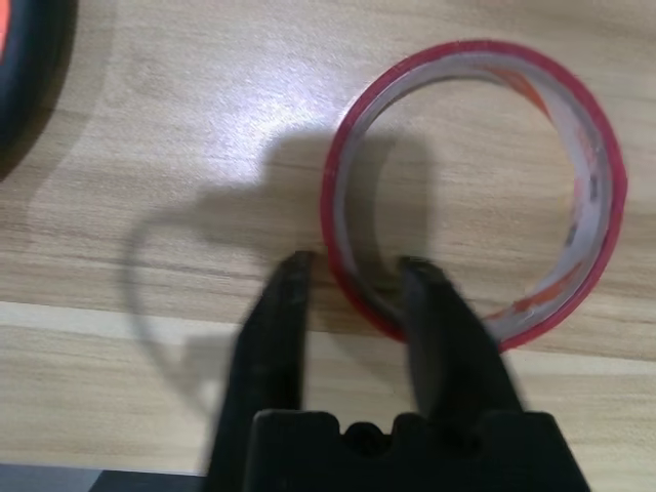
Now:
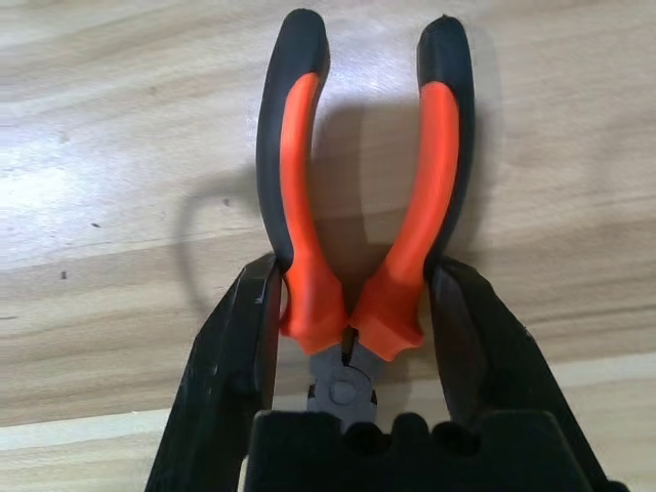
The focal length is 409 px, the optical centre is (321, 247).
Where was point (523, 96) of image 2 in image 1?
[141, 38]
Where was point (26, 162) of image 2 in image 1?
out of view
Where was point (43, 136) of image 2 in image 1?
out of view
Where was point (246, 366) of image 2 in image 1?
on the gripper
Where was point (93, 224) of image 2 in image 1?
out of view
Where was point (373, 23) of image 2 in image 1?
out of view
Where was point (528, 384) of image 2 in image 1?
on the gripper
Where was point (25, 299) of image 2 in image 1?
out of view
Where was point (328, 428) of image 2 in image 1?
on the gripper
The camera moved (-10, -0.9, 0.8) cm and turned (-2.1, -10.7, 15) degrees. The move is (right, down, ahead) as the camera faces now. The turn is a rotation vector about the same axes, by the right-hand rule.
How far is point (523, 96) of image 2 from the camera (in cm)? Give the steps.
Match in image 1: (141, 38)
Lens distortion: small
With the camera's turn undone = (141, 38) rotated by (2.1, 10.7, -15) degrees = (177, 76)
Disparity in x = 177 − 523 = -346 px
Pixels from centre = 177 − 321 = -144 px
Depth = (focal length × move right − pixels from centre × move ahead) ÷ disparity = (409 × (-10) − (-144) × 0.8) ÷ (-346) = (-4090 − (-115.2)) ÷ (-346) = -3974.8 ÷ (-346) = 11.5 cm
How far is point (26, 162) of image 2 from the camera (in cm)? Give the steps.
Match in image 1: out of view, so can't triangulate
Depth by eye ≈ 13.2 cm
